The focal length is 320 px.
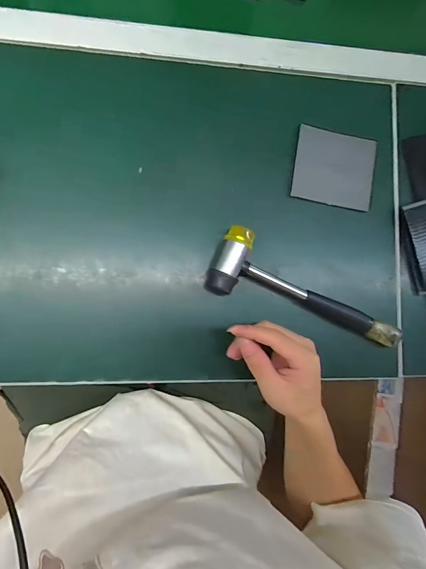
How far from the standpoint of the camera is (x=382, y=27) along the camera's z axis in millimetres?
587

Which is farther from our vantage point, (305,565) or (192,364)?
(192,364)

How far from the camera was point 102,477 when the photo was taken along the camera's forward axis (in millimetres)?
411

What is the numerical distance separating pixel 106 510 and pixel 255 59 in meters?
0.587

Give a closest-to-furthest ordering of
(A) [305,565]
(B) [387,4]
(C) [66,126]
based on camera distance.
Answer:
(A) [305,565], (C) [66,126], (B) [387,4]

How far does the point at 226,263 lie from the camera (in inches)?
14.60

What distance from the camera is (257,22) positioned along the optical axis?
604 mm

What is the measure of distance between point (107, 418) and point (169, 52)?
1.658ft

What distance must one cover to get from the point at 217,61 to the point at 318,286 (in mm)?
315

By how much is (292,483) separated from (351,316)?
0.243m

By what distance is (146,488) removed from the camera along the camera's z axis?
17.24 inches

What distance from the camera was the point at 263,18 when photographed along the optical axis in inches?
23.60

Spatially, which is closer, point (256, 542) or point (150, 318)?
point (256, 542)

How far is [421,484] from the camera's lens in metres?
0.938

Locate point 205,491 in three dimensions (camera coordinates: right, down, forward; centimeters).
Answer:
(-1.0, 28.4, 44.8)

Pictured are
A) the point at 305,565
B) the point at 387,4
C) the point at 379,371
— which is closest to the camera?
the point at 305,565

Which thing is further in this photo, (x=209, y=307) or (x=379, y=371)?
(x=379, y=371)

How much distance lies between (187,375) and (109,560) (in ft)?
0.647

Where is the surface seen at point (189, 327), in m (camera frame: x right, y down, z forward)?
(-0.032, 0.057, 0.428)

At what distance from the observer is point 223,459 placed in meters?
0.508

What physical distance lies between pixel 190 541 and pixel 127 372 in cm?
20.7

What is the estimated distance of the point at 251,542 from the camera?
33.3 centimetres

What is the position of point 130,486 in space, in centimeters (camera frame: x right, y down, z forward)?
(-11.0, 26.7, 42.8)
